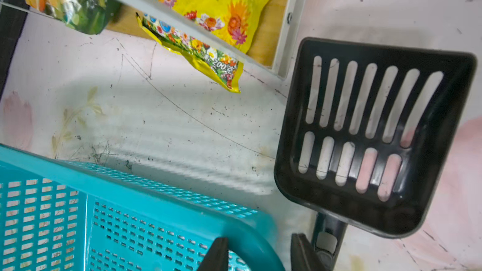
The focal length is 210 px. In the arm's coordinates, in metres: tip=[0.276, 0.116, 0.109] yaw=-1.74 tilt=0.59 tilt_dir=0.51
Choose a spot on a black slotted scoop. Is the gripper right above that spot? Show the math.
Black slotted scoop: at (407, 131)
Spot straight below the gripper: (259, 246)
Offset right in the picture ~ 0.077 m
Offset up in the picture ~ 0.048 m
Picture right, in the arm's axes = (cos(yaw), sin(yaw)) = (cos(-1.74), sin(-1.74)) = (-0.168, -0.986)
Picture up, in the arm's axes = (-sin(yaw), cos(yaw)) = (0.986, -0.168)
Move = offset right * picture right + offset up * picture up = 0.077 * (-0.168, -0.986) + 0.048 * (0.986, -0.168) = (0.034, -0.084) m
Goal = tip + move = (0.276, 0.116) + (0.034, -0.084) = (0.310, 0.032) m
Length of the move = sqrt(0.034**2 + (-0.084)**2) = 0.091 m
Lined up (within 0.02 m)? 0.091 >= 0.02, so no
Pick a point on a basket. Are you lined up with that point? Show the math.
Basket: at (86, 239)
Spot straight below the gripper: (259, 246)
Offset right in the picture ~ -0.283 m
Offset up in the picture ~ -0.094 m (measured parallel to the ground, though from here the point appears above the landing spot)
Picture right, in the arm's axes = (cos(yaw), sin(yaw)) = (cos(-1.74), sin(-1.74)) = (-0.168, -0.986)
Picture up, in the arm's axes = (-sin(yaw), cos(yaw)) = (0.986, -0.168)
Move = offset right * picture right + offset up * picture up = -0.283 * (-0.168, -0.986) + (-0.094) * (0.986, -0.168) = (-0.045, 0.295) m
Goal = tip + move = (0.276, 0.116) + (-0.045, 0.295) = (0.231, 0.411) m
Length of the move = sqrt((-0.045)**2 + 0.295**2) = 0.298 m
Lined up (within 0.02 m)? 0.298 >= 0.02, so no
